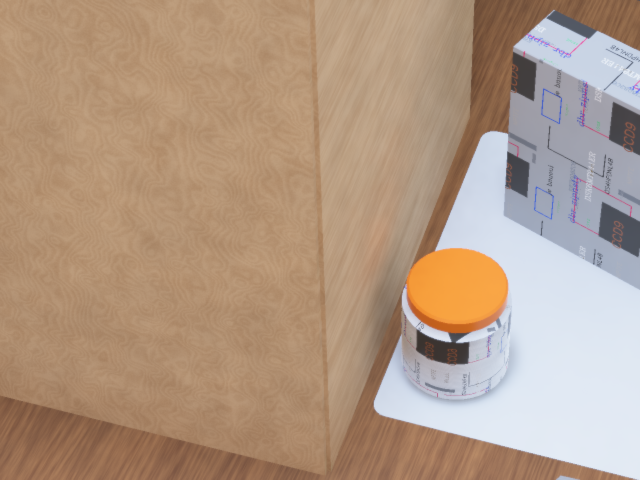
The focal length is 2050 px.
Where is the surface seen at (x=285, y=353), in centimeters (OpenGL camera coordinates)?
(-2.6, -8.4, -152.6)

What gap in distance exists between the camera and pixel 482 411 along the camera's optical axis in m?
1.66

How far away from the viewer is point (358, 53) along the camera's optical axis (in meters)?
1.41

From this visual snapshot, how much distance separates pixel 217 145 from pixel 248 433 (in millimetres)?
316

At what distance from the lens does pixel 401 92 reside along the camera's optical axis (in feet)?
5.18

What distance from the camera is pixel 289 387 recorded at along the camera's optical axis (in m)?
1.55

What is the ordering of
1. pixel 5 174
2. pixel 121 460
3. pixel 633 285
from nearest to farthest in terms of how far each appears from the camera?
pixel 5 174 < pixel 121 460 < pixel 633 285

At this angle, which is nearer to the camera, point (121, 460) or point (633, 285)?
point (121, 460)

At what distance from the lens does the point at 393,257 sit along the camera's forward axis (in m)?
1.69

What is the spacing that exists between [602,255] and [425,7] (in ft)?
0.96

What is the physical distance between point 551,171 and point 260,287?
356 millimetres

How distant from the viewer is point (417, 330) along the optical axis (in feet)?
5.32

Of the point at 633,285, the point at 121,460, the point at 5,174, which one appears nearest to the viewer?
the point at 5,174

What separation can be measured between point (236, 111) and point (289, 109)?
39 millimetres

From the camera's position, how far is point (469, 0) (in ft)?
5.81

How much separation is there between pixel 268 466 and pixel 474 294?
0.700ft

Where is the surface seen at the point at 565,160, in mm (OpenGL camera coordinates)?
(204, 66, -1707)

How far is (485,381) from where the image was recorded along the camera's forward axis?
1.66 meters

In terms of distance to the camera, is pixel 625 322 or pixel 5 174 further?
pixel 625 322

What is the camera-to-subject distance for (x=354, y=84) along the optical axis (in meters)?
1.42

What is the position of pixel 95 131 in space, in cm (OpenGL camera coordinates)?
(-15.5, 7.5, -141.3)

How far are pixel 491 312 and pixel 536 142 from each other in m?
0.18
